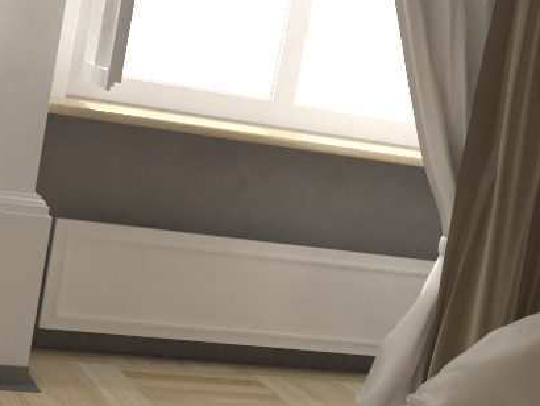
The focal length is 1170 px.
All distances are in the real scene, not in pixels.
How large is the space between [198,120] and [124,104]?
0.90 feet

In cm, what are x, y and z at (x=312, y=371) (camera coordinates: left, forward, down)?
(-14, 411, 58)

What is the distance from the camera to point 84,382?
3.44 meters

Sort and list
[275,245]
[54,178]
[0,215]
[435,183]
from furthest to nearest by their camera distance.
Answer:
[275,245] → [54,178] → [435,183] → [0,215]

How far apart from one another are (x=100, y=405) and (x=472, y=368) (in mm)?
2251

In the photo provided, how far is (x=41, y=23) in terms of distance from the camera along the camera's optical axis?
3.15m

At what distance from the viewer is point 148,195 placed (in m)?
3.77

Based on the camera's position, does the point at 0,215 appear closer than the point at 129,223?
Yes

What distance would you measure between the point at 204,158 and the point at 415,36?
0.90m

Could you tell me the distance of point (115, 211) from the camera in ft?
12.3

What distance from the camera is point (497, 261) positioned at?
3.27 metres

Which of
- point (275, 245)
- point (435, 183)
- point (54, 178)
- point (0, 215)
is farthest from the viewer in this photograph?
point (275, 245)

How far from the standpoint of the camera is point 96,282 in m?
3.64

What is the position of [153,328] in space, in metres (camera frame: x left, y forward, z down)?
(0.37, 3.75, 0.40)

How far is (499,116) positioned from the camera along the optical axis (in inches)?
130

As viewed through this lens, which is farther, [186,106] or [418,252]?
[418,252]

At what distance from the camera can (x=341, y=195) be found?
4075 millimetres

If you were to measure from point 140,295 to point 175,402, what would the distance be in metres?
0.42

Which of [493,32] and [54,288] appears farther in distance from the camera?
[54,288]

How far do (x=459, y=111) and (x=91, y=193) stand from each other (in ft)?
3.82

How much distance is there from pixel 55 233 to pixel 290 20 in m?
1.11

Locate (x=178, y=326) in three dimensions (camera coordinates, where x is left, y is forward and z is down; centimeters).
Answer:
(30, 378, 40)

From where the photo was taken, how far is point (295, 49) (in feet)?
13.2
